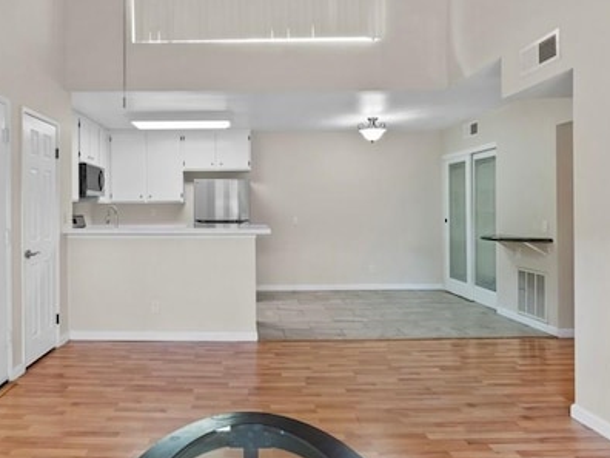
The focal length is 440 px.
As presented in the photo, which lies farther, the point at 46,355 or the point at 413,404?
the point at 46,355

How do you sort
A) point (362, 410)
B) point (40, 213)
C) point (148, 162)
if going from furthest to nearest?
point (148, 162) > point (40, 213) > point (362, 410)

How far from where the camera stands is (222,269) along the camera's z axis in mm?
4400

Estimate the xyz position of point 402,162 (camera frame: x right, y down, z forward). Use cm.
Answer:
(149, -107, 732)

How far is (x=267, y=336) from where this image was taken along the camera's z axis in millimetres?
4592

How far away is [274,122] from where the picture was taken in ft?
19.9

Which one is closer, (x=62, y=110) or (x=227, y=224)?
(x=62, y=110)

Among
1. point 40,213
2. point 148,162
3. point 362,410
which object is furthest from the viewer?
point 148,162

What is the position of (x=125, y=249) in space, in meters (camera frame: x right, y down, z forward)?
(-1.81, 0.20, 4.27)

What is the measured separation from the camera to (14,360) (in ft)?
10.5

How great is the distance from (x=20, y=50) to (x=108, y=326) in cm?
267

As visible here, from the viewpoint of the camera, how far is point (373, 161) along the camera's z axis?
724 cm

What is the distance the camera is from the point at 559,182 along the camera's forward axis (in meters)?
4.90

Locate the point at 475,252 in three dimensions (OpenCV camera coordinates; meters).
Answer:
(2.29, 0.29, 6.63)

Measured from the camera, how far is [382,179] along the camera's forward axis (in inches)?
287

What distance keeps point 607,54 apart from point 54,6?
4289 mm

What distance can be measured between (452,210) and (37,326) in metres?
5.89

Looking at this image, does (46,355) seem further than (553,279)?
No

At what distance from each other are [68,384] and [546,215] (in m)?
4.82

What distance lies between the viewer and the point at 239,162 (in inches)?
250

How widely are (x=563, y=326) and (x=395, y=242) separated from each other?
109 inches

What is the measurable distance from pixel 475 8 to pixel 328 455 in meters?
3.97

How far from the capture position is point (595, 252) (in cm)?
295
